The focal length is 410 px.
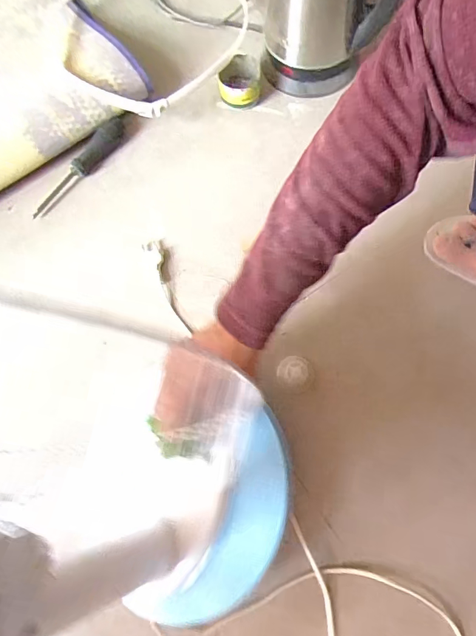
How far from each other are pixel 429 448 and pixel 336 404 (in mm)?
125

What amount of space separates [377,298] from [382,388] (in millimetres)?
119

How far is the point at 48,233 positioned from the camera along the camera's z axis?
0.585 meters

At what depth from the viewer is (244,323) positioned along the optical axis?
1.103ft

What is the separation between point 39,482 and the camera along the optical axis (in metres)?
0.488

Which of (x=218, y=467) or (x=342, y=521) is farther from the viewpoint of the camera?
(x=342, y=521)

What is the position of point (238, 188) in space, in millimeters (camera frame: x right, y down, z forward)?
(0, -191, 609)

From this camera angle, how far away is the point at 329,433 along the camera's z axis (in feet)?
1.685

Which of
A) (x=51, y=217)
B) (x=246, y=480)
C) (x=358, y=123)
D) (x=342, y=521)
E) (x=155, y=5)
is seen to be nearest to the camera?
(x=358, y=123)

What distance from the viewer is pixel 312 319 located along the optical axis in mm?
539

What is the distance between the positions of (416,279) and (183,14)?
555 mm

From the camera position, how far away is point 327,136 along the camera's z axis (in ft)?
0.964

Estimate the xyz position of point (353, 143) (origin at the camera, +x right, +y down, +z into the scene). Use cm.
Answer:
(8.0, -12.1, 28.6)

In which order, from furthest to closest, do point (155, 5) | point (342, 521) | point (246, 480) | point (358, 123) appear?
point (155, 5) > point (342, 521) > point (246, 480) > point (358, 123)

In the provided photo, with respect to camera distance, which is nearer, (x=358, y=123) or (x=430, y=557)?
(x=358, y=123)

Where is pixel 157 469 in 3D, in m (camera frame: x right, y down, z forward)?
(-0.087, 0.164, 0.446)

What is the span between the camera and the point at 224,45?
667 mm

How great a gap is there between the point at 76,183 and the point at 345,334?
0.433 metres

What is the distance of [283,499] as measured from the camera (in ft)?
1.388

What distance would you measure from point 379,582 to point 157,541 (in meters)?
0.244

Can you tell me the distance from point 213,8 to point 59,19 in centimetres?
24.1

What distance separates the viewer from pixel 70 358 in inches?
22.56

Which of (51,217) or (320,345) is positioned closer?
(320,345)
